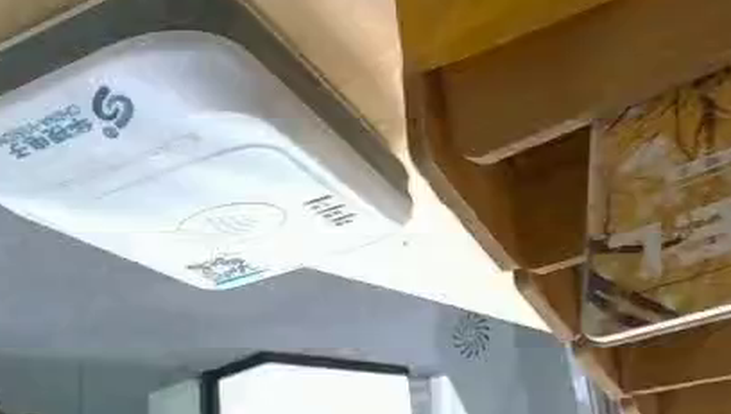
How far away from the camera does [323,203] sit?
229mm

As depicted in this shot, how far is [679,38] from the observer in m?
0.107

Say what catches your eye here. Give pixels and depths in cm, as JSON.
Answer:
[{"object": "white card sensor", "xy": [172, 128], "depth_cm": 18.4}]

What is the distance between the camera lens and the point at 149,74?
0.171 metres

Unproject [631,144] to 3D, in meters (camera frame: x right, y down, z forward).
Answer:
(0.037, -0.008, 0.108)

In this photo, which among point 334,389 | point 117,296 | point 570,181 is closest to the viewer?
point 570,181

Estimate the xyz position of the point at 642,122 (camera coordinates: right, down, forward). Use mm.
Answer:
(39, -12, 110)

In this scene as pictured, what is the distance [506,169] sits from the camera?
0.466 ft

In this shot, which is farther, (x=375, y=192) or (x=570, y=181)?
(x=375, y=192)

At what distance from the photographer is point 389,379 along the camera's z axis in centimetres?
403.2

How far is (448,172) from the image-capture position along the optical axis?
0.127 meters

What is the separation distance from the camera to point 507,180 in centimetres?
14.2

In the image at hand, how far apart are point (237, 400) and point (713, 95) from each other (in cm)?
365.1

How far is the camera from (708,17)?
10.5 cm

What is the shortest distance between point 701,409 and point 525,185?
80 millimetres

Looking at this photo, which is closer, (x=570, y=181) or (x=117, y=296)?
(x=570, y=181)

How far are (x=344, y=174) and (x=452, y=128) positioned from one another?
94 mm

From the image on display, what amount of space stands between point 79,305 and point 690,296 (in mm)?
2772
